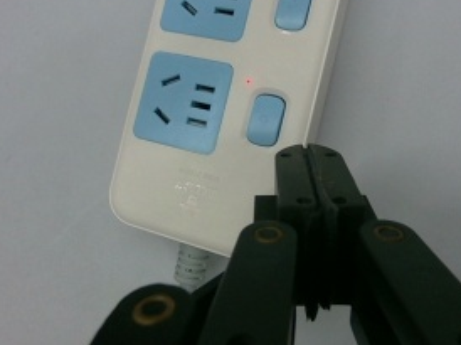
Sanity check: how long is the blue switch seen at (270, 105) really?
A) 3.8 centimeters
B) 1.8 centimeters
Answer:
B
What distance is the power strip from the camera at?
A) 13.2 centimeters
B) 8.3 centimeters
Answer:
A
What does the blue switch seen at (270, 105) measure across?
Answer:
1.1 centimeters
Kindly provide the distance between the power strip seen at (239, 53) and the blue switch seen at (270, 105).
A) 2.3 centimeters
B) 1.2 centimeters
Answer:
A
